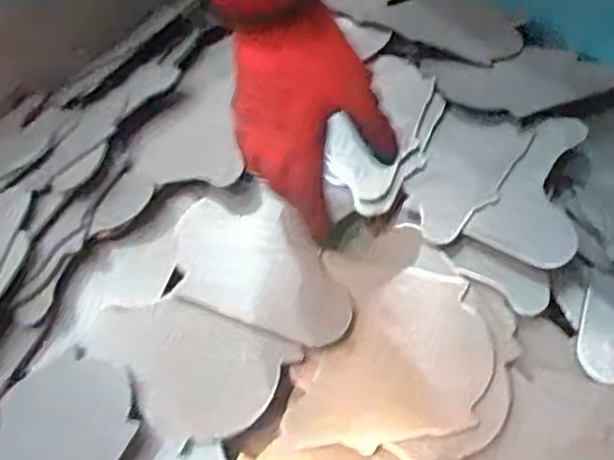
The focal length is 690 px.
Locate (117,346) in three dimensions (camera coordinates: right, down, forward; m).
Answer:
(-0.118, 0.075, 0.497)

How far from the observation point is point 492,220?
18.89 inches

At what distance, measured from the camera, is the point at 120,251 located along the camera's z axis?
54.0cm

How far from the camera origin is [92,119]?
23.89 inches

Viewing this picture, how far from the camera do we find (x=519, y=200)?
482 millimetres

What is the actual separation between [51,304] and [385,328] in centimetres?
23.8

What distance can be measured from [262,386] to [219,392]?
0.088ft

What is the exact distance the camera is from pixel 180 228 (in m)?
0.532

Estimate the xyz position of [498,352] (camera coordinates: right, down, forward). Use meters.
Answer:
(0.126, 0.080, 0.439)

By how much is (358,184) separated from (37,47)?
1.127 feet

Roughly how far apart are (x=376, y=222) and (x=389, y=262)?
0.110ft

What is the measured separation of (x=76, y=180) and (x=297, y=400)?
25.3cm

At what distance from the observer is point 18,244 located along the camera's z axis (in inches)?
21.83

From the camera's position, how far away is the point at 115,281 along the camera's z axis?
0.524m

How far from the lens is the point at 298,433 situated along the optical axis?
1.464 ft

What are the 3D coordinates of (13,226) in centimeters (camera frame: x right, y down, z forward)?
(-20.7, -0.4, 56.3)

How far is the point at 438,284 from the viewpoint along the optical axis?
46.8 cm
